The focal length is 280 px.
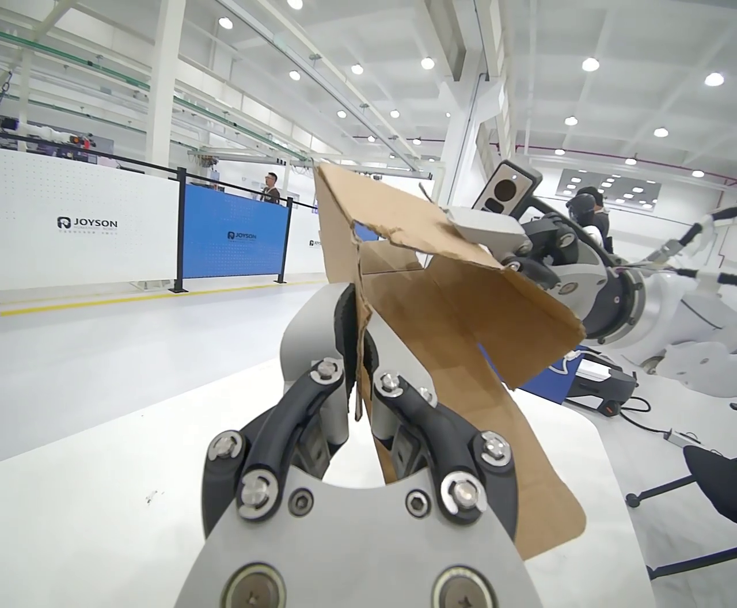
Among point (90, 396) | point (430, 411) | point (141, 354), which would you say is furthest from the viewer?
point (141, 354)

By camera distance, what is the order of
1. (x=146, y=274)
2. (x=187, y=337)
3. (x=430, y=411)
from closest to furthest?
(x=430, y=411)
(x=187, y=337)
(x=146, y=274)

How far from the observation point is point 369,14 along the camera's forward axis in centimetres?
376.8

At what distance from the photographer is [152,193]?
2.314 meters

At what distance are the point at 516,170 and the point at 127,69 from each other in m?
5.730

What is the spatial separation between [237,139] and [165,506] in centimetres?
643.1

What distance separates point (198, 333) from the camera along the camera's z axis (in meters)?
1.981

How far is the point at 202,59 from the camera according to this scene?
3.949 m

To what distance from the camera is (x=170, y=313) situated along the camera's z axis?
2140 mm

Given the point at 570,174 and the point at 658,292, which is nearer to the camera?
the point at 658,292

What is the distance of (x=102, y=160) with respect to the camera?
238.9 cm

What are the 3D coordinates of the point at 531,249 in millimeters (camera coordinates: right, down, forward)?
(107, -39, 168)

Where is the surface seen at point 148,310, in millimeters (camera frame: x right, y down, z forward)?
(-1651, -4, 2100)

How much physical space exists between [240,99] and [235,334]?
507.1 cm

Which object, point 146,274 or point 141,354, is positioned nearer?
point 141,354

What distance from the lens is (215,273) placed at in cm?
302.7

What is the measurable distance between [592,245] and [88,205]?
2940mm

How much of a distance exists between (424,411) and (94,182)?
294.1 centimetres

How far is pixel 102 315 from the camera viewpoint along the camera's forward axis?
185.6cm

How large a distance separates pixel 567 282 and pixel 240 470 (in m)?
0.195

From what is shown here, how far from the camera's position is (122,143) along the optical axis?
3552mm

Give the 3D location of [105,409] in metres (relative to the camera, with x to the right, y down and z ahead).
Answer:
(-1.114, 0.433, 1.145)
